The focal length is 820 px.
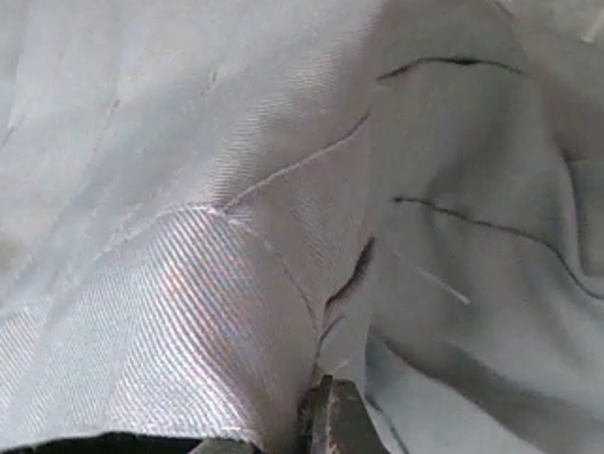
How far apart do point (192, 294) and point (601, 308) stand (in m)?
0.185

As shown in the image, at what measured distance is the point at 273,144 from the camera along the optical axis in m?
0.164

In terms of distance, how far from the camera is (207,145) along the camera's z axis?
0.168 meters

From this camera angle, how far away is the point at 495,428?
277 millimetres

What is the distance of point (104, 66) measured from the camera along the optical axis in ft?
0.939

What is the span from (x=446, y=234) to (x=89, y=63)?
0.137 metres

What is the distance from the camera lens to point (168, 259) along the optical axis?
0.462 ft

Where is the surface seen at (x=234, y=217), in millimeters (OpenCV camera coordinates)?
(-12, -1, 147)

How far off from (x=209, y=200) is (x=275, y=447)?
0.059m

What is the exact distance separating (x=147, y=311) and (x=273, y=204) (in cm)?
3.2

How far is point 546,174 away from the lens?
27.5 cm

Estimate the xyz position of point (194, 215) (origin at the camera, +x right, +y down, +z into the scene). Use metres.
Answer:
(-0.019, -0.002, 0.146)

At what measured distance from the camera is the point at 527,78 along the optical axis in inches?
10.96

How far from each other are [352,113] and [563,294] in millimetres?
132

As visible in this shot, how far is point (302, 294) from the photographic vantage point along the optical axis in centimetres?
14.6

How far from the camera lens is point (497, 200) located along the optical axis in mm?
278

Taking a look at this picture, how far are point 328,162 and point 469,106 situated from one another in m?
0.114

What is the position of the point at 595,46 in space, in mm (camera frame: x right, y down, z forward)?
(103, -63, 287)
